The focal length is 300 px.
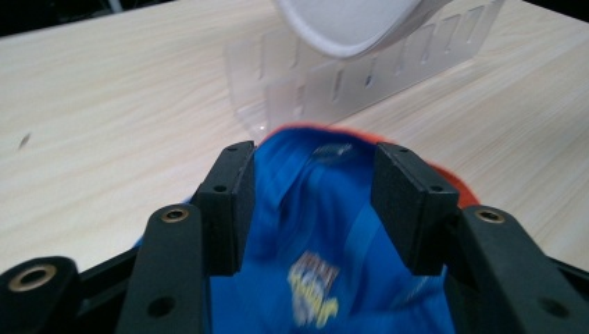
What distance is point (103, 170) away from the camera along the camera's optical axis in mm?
242

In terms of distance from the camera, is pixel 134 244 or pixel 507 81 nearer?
pixel 134 244

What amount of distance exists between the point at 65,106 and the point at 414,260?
1.117 ft

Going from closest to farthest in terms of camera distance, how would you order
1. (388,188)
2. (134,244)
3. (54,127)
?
(388,188) → (134,244) → (54,127)

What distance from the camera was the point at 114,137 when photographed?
0.872ft

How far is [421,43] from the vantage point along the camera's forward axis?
279 mm

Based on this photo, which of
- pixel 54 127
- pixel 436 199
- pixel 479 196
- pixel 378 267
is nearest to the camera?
pixel 436 199

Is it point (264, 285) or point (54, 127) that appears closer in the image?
point (264, 285)

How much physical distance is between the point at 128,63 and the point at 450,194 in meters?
0.372

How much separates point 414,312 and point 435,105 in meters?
0.227

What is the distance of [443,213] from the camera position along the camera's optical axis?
0.077 meters

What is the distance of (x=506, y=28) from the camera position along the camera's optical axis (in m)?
0.425

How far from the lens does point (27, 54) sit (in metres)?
0.345

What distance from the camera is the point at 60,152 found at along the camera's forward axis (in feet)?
0.831

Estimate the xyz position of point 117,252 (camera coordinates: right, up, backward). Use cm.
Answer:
(-11.8, -5.6, -19.9)

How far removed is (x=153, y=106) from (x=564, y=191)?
0.368 meters

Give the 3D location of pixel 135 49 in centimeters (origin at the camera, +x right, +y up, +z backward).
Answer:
(-19.2, 14.2, -36.0)

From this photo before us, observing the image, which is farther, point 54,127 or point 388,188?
point 54,127

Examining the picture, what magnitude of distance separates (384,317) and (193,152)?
0.625 feet

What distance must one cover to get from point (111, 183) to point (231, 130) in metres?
0.105

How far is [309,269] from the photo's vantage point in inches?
7.32

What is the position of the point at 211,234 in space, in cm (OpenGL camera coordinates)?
(-2.1, -1.7, -7.8)

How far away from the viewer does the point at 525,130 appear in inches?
11.27
